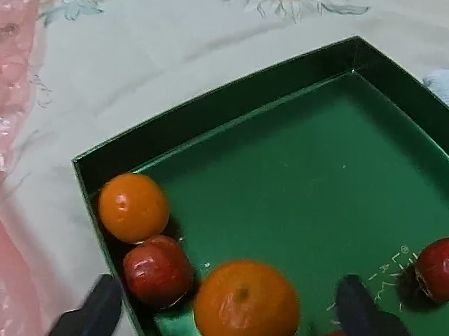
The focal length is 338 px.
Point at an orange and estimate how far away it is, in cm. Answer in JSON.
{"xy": [246, 310], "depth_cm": 12.5}
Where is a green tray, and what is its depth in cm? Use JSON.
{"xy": [340, 52], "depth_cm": 22.5}
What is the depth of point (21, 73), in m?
0.245
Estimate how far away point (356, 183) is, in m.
0.190
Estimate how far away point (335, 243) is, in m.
0.172
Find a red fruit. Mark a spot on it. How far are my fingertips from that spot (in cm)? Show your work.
Where the fingertips would meet: pixel (225, 277), depth: about 13.1 cm
Red fruit: pixel (158, 269), depth: about 14.5 cm
Ahead = object depth - fingertip depth = 14.5 - 13.1 = 1.4 cm
Right of the fingertips: about -3.0 cm
Down from the fingertips: about 0.1 cm
Straight-line distance = sqrt(ahead^2 + right^2 + down^2) = sqrt(1.4^2 + (-3.0)^2 + 0.1^2) = 3.3 cm
